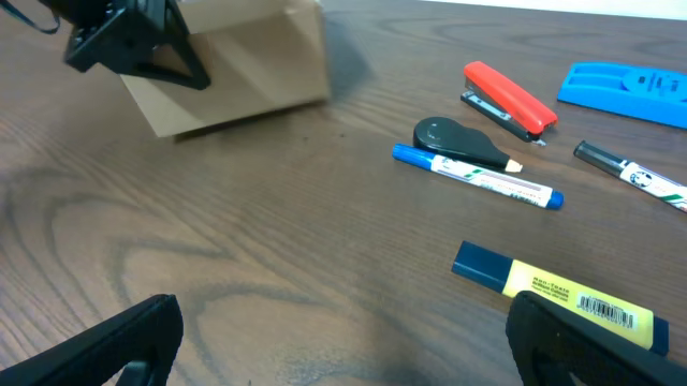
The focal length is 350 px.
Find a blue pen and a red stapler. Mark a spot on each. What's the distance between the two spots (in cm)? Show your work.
Blue pen: pixel (528, 192), depth ≈ 26.5 cm
Red stapler: pixel (495, 95), depth ≈ 32.6 cm
Offset across the image ≈ 9.1 cm
Depth offset = 32.6 − 26.5 = 6.1 cm
Distance = √(offset across the image² + depth offset²) = √(9.1² + 6.1²) = 11.0 cm
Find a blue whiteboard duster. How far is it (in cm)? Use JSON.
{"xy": [640, 92], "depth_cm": 31.0}
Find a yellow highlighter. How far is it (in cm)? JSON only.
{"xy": [499, 272], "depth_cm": 21.9}
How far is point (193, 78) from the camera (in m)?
0.316
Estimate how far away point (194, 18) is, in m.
0.344
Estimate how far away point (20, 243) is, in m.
0.308
